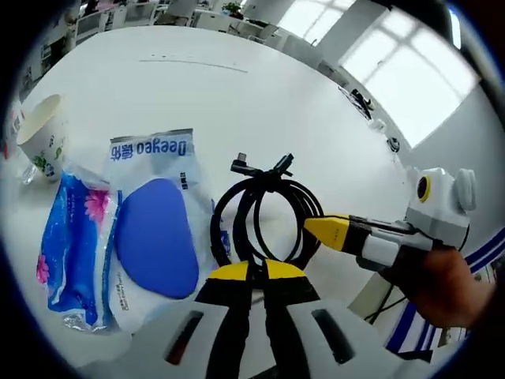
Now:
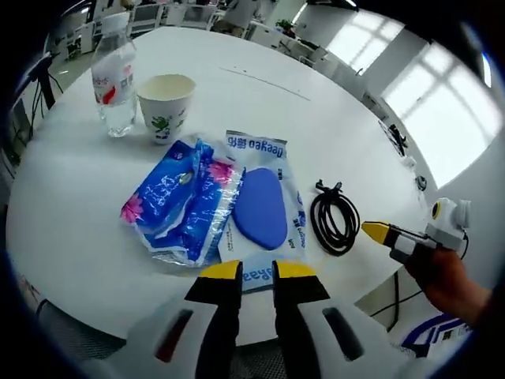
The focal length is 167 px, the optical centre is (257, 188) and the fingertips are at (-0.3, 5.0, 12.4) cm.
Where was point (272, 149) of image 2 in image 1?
[169, 147]
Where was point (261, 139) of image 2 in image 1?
[152, 137]
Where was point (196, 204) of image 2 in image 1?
[78, 254]
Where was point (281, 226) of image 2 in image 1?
[189, 261]
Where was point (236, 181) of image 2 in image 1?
[112, 213]
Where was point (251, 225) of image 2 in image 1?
[144, 270]
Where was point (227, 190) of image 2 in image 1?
[104, 228]
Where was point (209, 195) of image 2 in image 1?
[87, 239]
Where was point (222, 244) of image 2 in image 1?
[112, 302]
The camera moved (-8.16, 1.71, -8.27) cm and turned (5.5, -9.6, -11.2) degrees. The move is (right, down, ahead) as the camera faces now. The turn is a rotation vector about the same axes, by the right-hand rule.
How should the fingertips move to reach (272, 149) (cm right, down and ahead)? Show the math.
In image 1: (169, 147)
Lens distortion: too large to triangulate
Depth: about 25.6 cm
Right of the camera = (x - centre x) * depth / focal length = (272 - 257) * 25.6 / 167 = 2.3 cm
Down from the camera = (y - centre y) * depth / focal length = (149 - 188) * 25.6 / 167 = -6.0 cm
Offset = (right, down, depth) - fingertips = (2.3, -6.0, 25.6) - (-0.3, 5.0, 12.4) = (2.6, -11.0, 13.2) cm
Between the fingers? no
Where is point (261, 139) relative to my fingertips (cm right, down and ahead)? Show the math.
In image 1: (152, 137)
Lens distortion: too large to triangulate
Depth: about 25.0 cm
Right of the camera: about 0.6 cm
Down from the camera: about -7.5 cm
Offset = (right, down, depth) - fingertips = (0.6, -7.5, 25.0) - (-0.3, 5.0, 12.4) = (0.9, -12.5, 12.6) cm
Between the fingers? no
